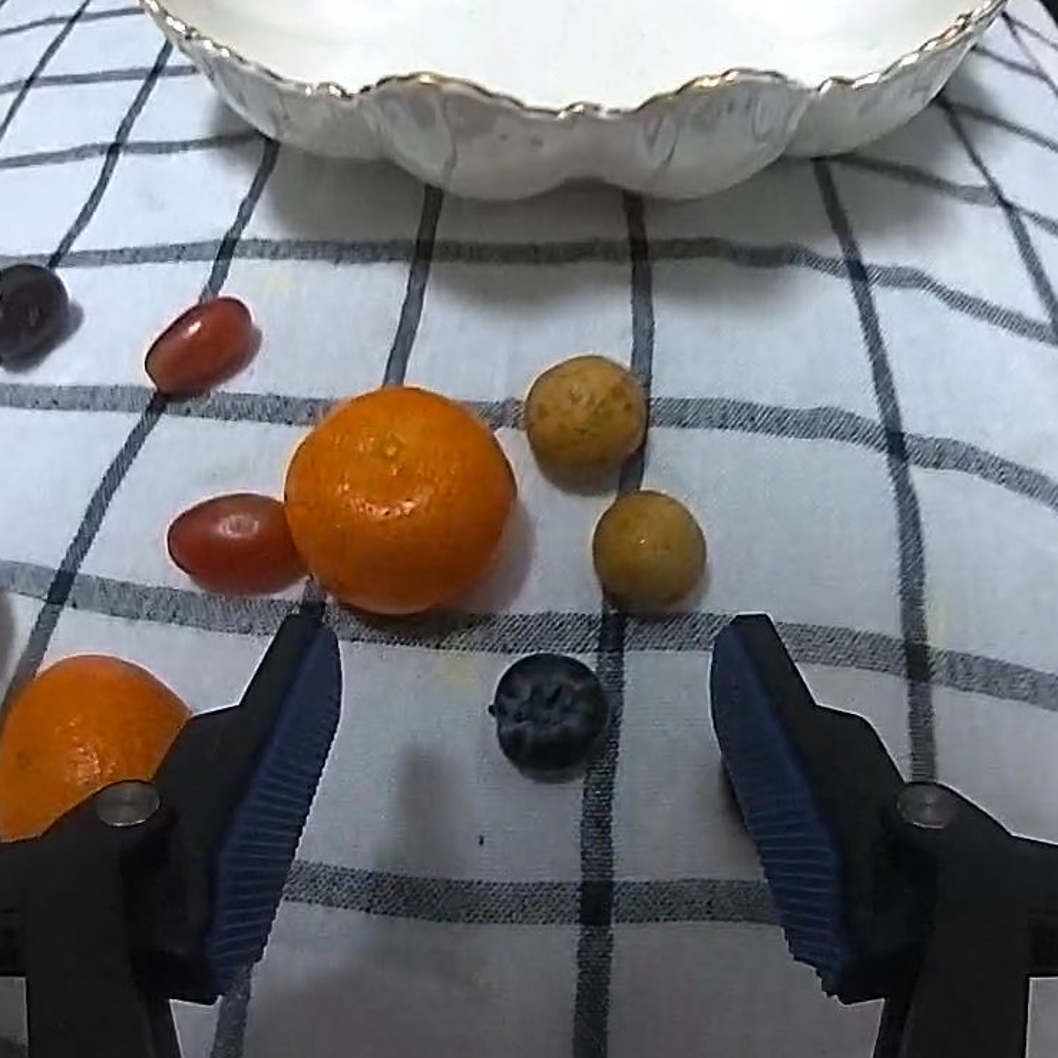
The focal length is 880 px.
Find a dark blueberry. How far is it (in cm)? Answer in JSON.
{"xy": [548, 707], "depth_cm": 15.3}
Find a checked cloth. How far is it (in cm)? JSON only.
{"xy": [961, 427], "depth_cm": 19.5}
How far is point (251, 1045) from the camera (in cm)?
12.2
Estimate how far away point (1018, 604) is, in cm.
16.6
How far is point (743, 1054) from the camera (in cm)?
11.9
